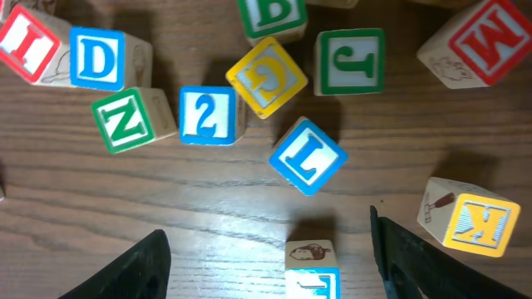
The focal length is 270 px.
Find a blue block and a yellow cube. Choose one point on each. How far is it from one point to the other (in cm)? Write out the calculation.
Blue block: pixel (96, 44), depth ≈ 13.8 cm
Yellow cube: pixel (267, 78), depth ≈ 13.3 cm
Difference across the image ≈ 9.0 cm
Depth difference = 13.8 − 13.3 = 0.5 cm
Total distance = √(difference across the image² + depth difference²) = √(9.0² + 0.5²) = 9.0 cm
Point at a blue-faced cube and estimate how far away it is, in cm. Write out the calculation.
Position in the image: (307, 159)
Edge pixels: (284, 137), (329, 177)
Span in the image = √((329 − 284)² + (177 − 137)²) = 60 px
Actual span ≈ 3.1 cm
Depth = focal length × actual span / span in the image = 270 × 3.1 / 60 = 13.9 cm
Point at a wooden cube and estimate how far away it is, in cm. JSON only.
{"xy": [468, 216], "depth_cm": 13.5}
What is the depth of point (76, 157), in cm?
18.3
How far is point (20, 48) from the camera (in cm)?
14.1
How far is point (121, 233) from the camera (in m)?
0.190
